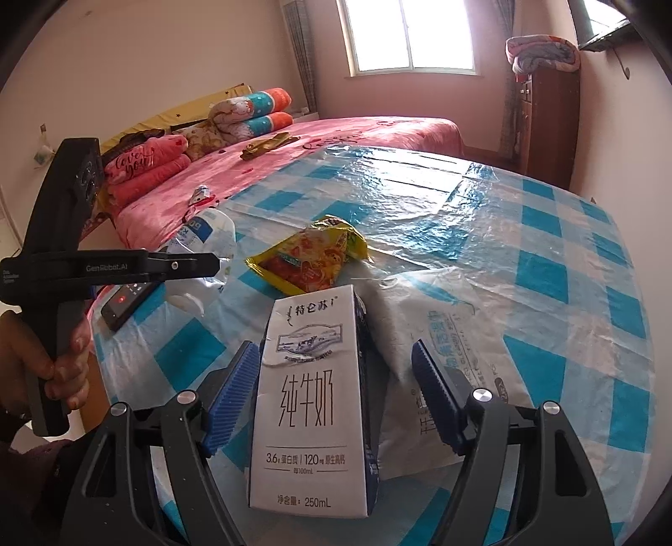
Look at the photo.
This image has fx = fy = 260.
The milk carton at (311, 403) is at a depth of 3.6 in.
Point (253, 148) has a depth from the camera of 45.6 in.
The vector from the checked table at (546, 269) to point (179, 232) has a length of 13.2 in.
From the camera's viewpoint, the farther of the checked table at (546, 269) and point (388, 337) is the checked table at (546, 269).
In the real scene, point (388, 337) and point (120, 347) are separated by 10.3 in, point to point.
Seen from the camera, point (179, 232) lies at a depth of 7.4 in.
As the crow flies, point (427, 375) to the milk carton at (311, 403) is 1.8 in.
